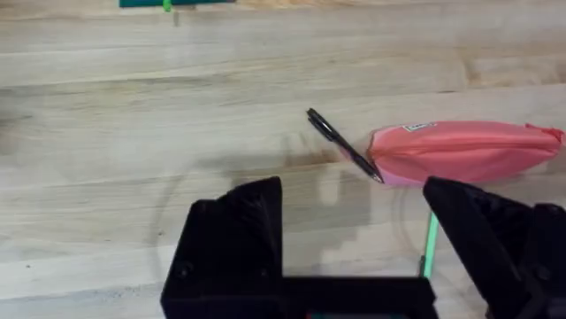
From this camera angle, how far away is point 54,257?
419 millimetres

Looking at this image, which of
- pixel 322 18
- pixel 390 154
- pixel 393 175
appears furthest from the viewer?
pixel 322 18

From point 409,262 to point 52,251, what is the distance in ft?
1.575

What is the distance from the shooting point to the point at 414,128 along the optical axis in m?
0.419

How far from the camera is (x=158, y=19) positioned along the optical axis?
1.486 feet

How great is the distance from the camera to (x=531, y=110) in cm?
48.3

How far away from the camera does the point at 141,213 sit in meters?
0.431

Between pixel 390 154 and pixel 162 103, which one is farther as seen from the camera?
pixel 162 103

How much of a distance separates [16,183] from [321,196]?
1.332 feet

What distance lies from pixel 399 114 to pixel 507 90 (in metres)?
0.172

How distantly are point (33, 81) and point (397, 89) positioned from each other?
1.659 feet

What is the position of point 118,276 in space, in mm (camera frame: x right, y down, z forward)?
(-213, 149, 423)

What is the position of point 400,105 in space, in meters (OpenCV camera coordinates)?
(0.174, -0.084, 0.469)

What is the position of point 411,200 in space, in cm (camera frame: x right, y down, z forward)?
(18.7, 5.4, 46.0)

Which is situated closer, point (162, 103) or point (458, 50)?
point (162, 103)

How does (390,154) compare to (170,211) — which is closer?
(390,154)

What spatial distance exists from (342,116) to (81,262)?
40.3 centimetres

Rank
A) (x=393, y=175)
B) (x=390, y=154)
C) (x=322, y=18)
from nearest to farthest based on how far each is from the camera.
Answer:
1. (x=390, y=154)
2. (x=393, y=175)
3. (x=322, y=18)

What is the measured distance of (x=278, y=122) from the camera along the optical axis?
45.4 centimetres

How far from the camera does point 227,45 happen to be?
0.457 m

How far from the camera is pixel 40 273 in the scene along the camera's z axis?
416 mm

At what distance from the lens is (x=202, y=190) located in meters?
0.440

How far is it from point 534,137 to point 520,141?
0.077 feet
